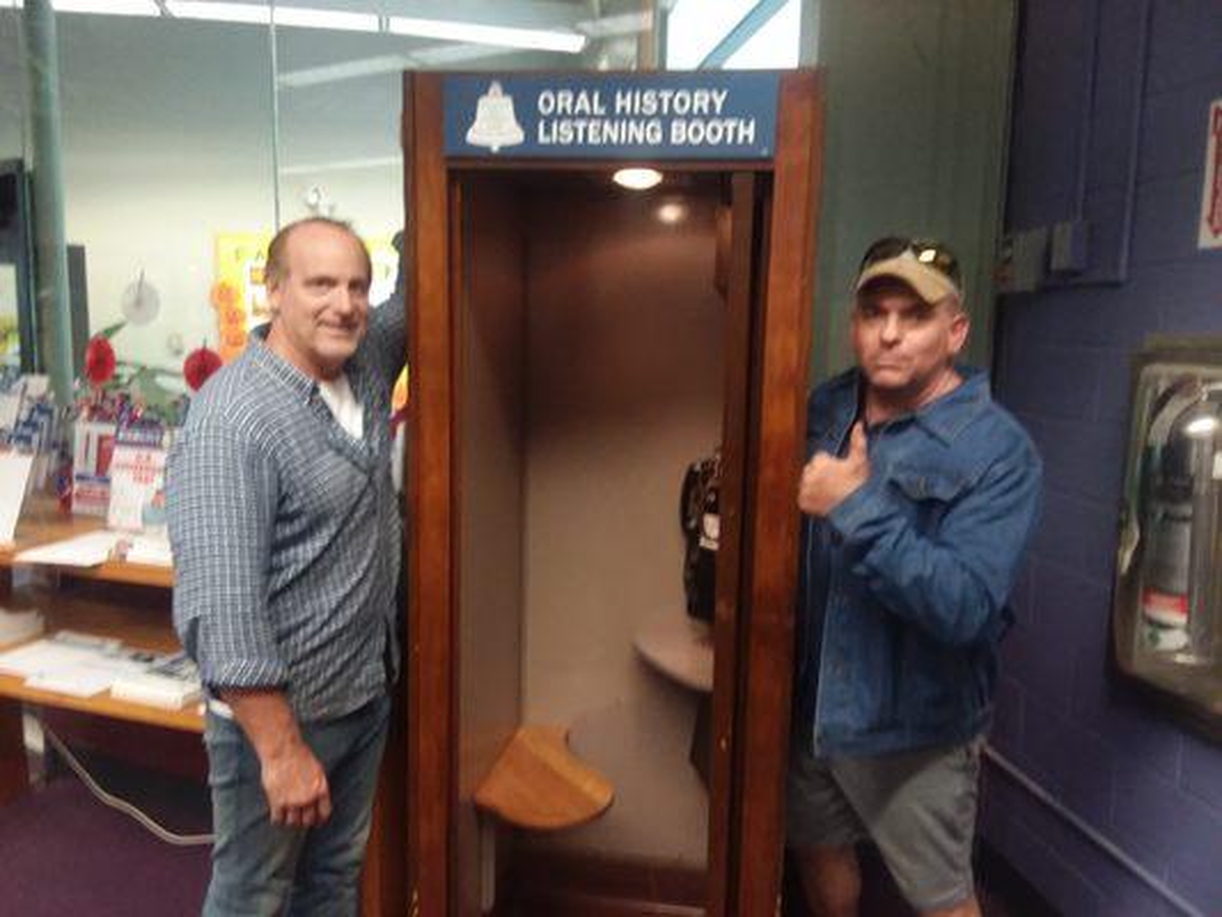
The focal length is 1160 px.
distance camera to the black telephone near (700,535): 2.43 m.
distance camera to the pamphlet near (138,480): 2.56 m.
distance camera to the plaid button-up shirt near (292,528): 1.90 m.
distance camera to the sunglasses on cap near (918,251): 1.97 m.
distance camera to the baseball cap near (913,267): 1.93 m.
